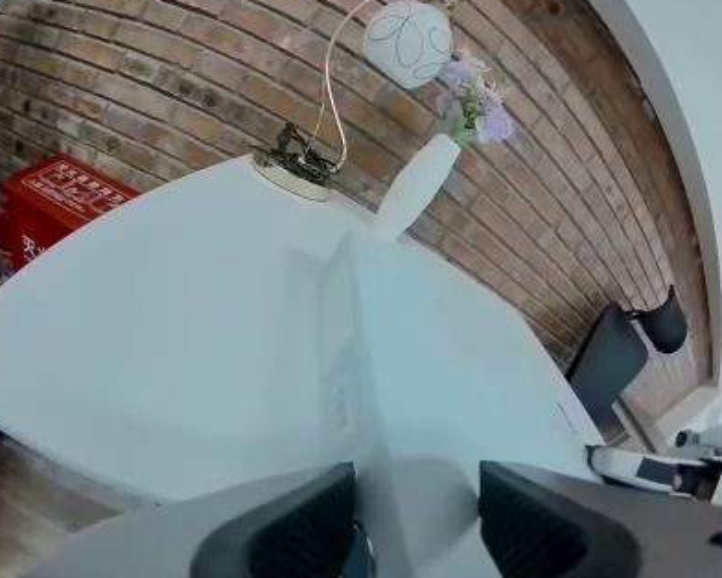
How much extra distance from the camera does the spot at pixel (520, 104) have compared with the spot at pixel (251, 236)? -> 217 millimeters.
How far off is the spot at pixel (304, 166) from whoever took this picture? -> 473 millimeters.
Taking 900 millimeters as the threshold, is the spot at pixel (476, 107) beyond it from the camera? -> No.
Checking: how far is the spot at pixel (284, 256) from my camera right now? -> 299 millimeters.
